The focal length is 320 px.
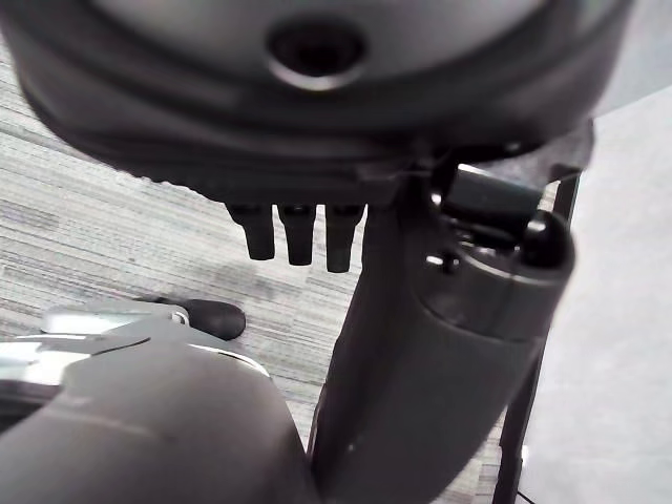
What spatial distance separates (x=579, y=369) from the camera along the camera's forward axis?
0.665 m

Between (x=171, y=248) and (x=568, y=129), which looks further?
(x=171, y=248)

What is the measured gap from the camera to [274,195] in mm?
68

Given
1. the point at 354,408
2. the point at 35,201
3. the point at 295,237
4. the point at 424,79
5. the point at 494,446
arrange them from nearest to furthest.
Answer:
the point at 424,79, the point at 354,408, the point at 295,237, the point at 35,201, the point at 494,446

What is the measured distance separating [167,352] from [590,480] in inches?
32.22

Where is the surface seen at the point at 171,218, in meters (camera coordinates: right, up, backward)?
(-0.307, 0.080, -0.587)

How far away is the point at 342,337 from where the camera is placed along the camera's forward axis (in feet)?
0.260

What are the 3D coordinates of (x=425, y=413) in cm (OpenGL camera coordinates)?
(1.8, -3.1, -6.4)

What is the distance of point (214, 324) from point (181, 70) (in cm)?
56.7

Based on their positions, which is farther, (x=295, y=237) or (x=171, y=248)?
(x=171, y=248)

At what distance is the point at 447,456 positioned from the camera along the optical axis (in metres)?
0.068

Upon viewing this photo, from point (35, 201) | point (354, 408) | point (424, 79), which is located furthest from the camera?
point (35, 201)

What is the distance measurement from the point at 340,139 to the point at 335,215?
72 millimetres

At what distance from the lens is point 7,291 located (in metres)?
0.528

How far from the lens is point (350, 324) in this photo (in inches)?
2.97

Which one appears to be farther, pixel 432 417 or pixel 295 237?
pixel 295 237

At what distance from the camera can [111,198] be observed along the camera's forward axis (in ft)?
1.859

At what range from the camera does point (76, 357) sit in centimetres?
10.0

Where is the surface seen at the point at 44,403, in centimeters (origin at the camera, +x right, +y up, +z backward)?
(-7.6, -3.7, -8.1)

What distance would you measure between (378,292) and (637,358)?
76.1 cm

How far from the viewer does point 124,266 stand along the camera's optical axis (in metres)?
0.568

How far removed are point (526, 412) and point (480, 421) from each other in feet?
2.828

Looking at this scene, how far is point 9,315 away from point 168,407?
0.682 metres
